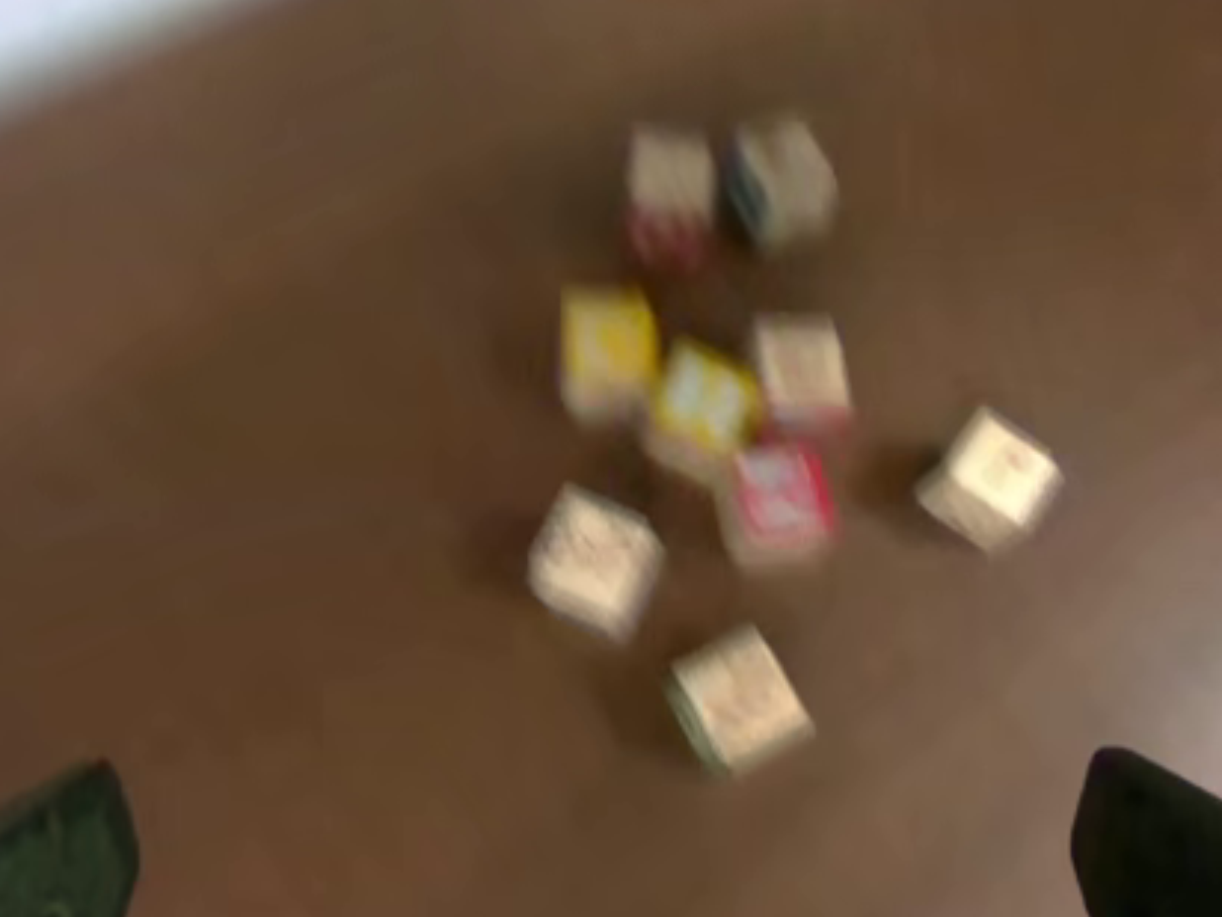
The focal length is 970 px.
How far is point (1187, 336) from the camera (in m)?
0.39
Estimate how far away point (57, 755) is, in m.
0.30
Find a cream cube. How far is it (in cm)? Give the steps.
Location: (986, 494)
Endpoints: (958, 530), (1026, 436)
Size in pixels = sqrt((1026 - 958)^2 + (530 - 436)^2) = 116 px
Real size ≈ 4.0 cm
Depth = focal length * real size / size in pixels = 970 * 4.0 / 116 = 33.4 cm
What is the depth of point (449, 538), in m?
0.34
